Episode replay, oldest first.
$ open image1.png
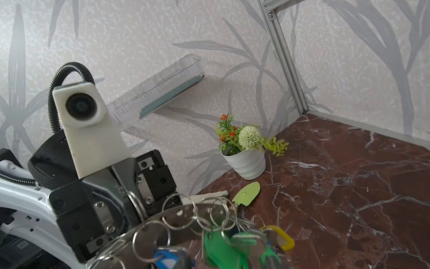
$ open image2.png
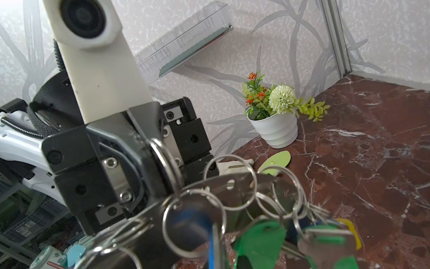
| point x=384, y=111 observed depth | 48 cm |
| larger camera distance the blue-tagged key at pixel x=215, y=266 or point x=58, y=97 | point x=58, y=97 |
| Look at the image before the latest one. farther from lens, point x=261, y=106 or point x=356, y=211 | point x=261, y=106 |
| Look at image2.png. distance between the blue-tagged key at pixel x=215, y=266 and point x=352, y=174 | 44 cm |
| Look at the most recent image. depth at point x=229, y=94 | 74 cm |
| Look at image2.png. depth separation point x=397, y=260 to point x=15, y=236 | 190 cm |
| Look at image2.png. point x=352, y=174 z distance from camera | 41 cm |
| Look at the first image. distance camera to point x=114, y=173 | 18 cm |
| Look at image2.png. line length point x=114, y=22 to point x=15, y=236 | 305 cm |
